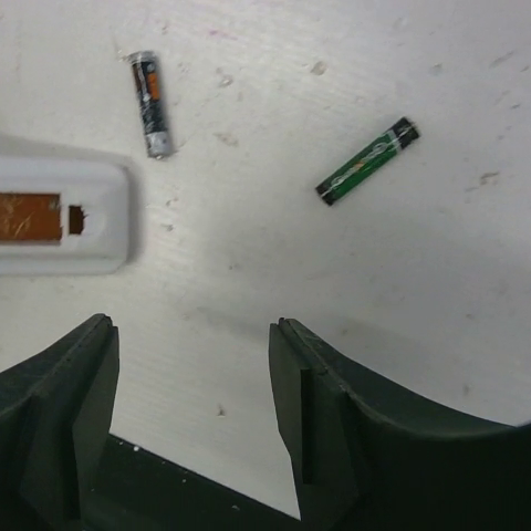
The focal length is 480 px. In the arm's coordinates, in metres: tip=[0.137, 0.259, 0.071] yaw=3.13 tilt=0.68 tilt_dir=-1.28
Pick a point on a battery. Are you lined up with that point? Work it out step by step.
Battery: pixel (396, 138)
Where the gripper would land if it went straight down: (230, 272)
Error right in the image ≈ 0.063 m
Error up in the image ≈ 0.057 m
Image right, in the arm's axes = (cos(yaw), sin(yaw)) = (cos(3.13), sin(3.13)) = (-1.000, 0.012)
Image up, in the arm's axes = (-sin(yaw), cos(yaw)) = (-0.012, -1.000)
Move = error right * image right + error up * image up = 0.063 * (-1.000, 0.012) + 0.057 * (-0.012, -1.000) = (-0.064, -0.056) m
Goal = tip + move = (0.137, 0.259) + (-0.064, -0.056) = (0.073, 0.203) m
Distance to move = sqrt((-0.064)^2 + (-0.056)^2) = 0.085 m
Lined up (within 0.02 m)? 0.085 >= 0.02, so no
